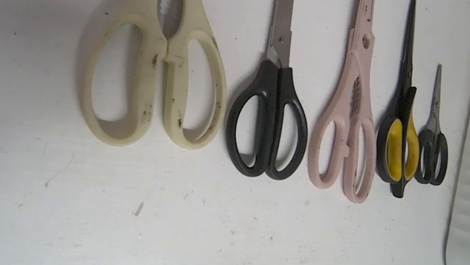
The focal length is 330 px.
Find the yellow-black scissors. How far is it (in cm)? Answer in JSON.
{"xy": [399, 148], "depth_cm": 29.9}
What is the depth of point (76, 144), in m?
0.170
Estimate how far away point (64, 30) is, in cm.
16.4
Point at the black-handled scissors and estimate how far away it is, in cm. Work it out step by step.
Location: (431, 168)
Edge pixels: (429, 183), (441, 65)
Size in pixels = √((441 - 429)² + (183 - 65)²) = 119 px
Actual size ≈ 11.6 cm
Distance = focal length × actual size / size in pixels = 330 × 11.6 / 119 = 32.2 cm
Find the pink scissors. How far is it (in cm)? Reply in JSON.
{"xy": [350, 107], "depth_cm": 27.4}
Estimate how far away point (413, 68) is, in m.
0.325
